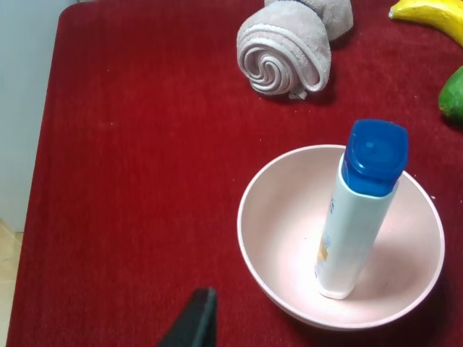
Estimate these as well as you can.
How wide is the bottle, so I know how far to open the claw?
1.2 inches
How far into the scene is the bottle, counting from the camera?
9.0 inches
